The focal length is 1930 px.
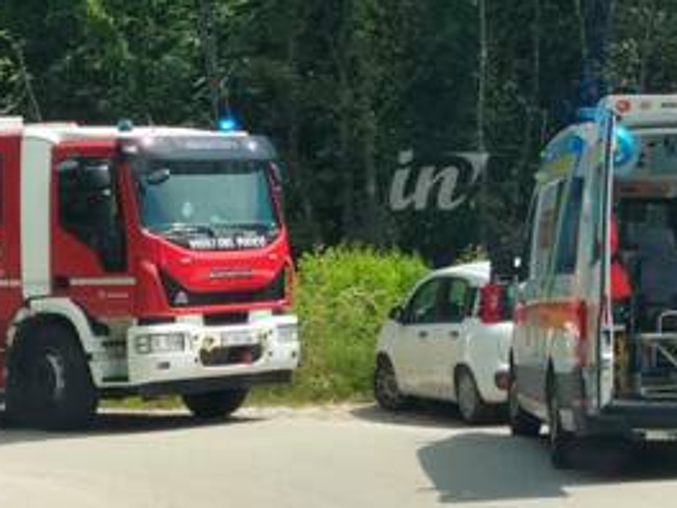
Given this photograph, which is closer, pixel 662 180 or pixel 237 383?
pixel 662 180

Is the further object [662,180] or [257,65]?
[257,65]

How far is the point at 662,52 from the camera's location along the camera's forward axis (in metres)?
34.6

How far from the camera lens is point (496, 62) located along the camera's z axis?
3569cm

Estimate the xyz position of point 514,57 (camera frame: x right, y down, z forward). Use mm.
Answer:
(3288, -3674, 35952)

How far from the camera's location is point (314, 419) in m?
22.3

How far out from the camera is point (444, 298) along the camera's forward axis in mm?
21126

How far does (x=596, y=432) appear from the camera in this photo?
1427cm

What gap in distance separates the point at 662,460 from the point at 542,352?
1.36 meters

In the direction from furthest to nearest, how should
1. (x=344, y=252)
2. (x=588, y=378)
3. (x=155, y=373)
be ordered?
1. (x=344, y=252)
2. (x=155, y=373)
3. (x=588, y=378)

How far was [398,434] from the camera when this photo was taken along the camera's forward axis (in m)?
19.4

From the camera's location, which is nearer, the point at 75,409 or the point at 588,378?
the point at 588,378

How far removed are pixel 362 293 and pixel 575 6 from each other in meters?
11.5

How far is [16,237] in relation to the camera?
20402 millimetres

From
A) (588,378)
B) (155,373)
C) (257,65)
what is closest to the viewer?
(588,378)

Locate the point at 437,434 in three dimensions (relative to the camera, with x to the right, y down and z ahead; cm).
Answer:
(99, 181, 1937)

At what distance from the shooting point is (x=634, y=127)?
1462 centimetres

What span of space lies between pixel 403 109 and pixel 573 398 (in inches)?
852

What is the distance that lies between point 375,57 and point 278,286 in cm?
1458

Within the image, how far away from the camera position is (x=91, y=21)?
35501 mm

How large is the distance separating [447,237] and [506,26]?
4083mm

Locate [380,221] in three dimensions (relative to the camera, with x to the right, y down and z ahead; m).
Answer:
(0.77, -0.58, 34.85)

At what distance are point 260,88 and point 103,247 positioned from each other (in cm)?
1602
